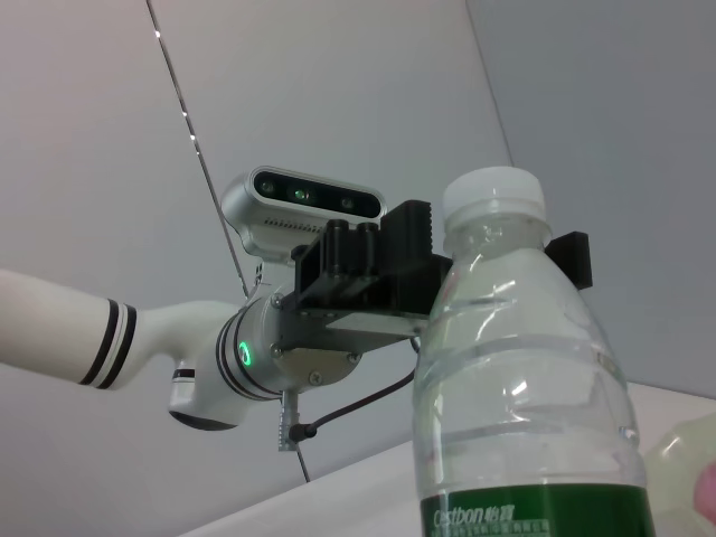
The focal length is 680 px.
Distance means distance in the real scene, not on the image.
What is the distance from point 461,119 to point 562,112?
5.87 inches

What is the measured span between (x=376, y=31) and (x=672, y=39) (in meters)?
0.373

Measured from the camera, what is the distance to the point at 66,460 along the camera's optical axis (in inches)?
28.80

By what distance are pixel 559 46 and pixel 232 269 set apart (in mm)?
439

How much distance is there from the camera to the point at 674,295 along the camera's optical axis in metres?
0.691

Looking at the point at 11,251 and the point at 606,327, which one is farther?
the point at 606,327

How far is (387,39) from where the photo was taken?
0.852m

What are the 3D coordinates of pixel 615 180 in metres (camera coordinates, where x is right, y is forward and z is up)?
(0.263, 0.718, 0.094)

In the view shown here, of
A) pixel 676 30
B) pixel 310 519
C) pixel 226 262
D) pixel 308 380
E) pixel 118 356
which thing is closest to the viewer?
pixel 308 380

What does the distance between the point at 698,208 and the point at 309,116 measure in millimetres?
439

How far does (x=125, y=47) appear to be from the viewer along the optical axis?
76.0 centimetres

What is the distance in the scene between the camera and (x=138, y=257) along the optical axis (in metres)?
0.757

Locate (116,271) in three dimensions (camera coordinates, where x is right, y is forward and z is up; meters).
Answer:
(-0.274, 0.750, -0.001)

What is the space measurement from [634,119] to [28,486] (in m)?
0.724

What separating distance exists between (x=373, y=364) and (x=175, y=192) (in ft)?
1.021

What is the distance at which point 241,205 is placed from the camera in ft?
1.123

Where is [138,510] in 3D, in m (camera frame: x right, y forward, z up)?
(-0.250, 0.752, -0.264)

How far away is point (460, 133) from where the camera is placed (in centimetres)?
87.7

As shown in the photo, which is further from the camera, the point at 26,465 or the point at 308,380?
the point at 26,465

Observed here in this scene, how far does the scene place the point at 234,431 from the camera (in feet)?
2.570

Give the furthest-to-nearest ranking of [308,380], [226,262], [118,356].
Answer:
[226,262] > [118,356] > [308,380]

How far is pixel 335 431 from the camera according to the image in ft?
2.695

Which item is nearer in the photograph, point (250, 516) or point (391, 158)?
point (250, 516)
